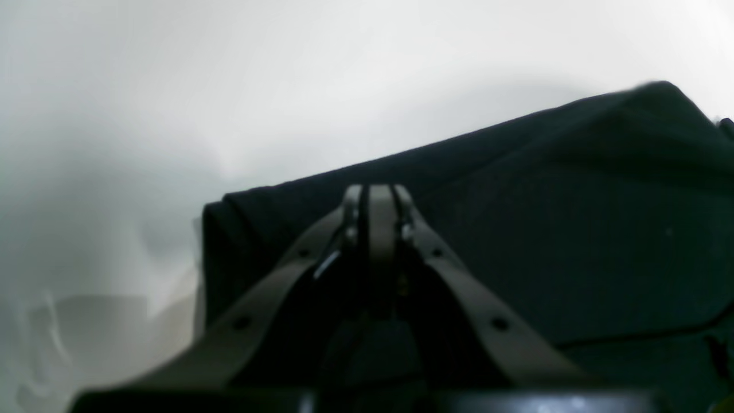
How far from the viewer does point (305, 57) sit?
0.172m

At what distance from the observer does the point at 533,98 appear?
0.206 metres

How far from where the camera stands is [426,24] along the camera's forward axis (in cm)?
19.3

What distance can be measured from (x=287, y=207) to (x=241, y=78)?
74mm

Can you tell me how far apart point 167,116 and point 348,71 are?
0.318 feet

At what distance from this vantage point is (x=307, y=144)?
0.171 metres

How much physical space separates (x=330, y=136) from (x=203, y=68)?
2.82 inches

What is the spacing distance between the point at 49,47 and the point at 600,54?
1.107ft

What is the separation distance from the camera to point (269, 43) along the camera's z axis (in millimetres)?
167

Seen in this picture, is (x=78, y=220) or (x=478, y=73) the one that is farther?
(x=478, y=73)

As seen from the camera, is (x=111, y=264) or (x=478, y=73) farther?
(x=478, y=73)

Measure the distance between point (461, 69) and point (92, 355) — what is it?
0.821 feet

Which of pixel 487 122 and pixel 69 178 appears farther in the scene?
pixel 487 122

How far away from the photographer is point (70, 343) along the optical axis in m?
0.141

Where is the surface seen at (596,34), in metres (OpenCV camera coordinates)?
(0.170, -0.134, 0.234)

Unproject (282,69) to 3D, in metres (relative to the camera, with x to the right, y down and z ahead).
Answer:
(-0.049, -0.076, 0.168)

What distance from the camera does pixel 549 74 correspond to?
21.4cm

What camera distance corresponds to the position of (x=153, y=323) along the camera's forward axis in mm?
150

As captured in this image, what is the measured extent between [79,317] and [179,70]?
127 mm

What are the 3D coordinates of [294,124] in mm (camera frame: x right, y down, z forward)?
(-43, -46, 169)

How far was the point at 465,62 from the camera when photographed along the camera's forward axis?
0.651 feet
